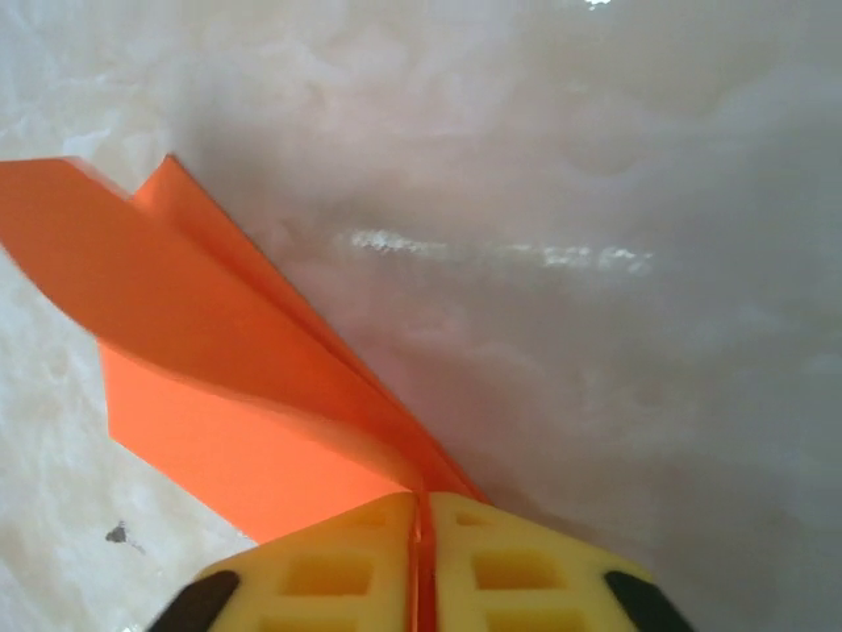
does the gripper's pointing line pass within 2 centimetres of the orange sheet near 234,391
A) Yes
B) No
B)
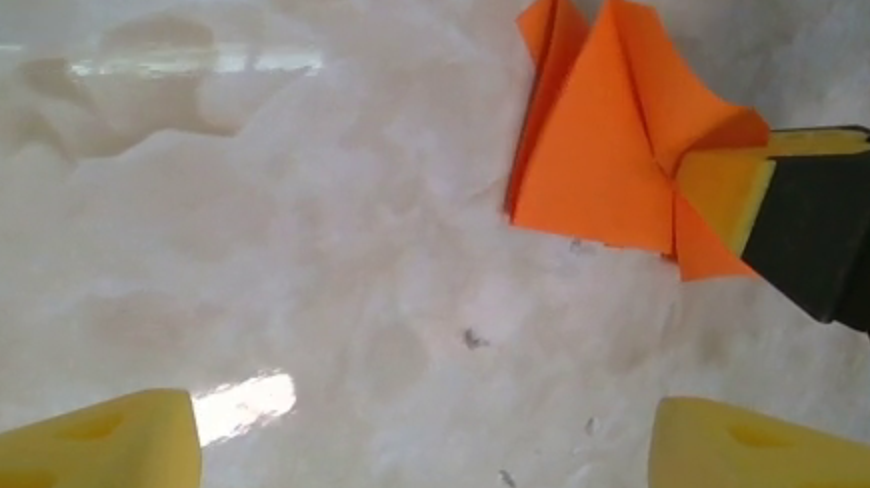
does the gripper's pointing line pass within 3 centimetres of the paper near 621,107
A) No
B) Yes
A)
